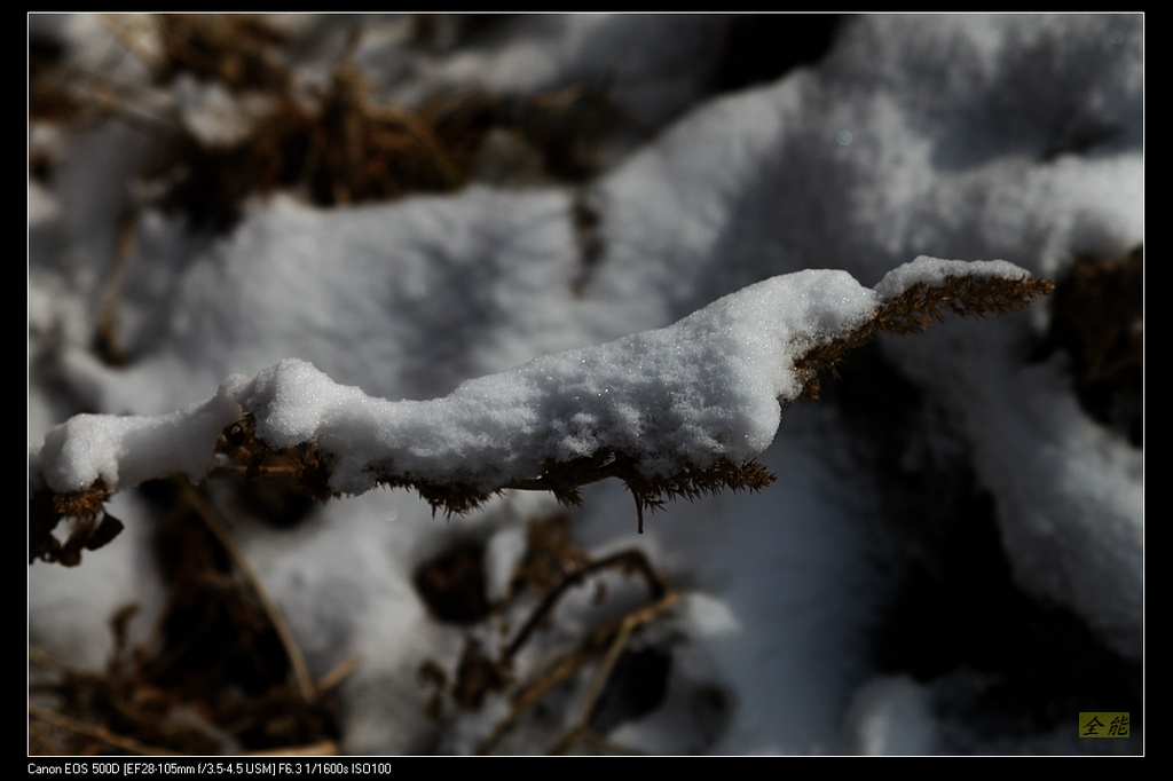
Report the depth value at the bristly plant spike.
~17.0 centimeters.
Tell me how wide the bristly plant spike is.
~2.1 centimeters.
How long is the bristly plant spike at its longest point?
~18.0 centimeters.
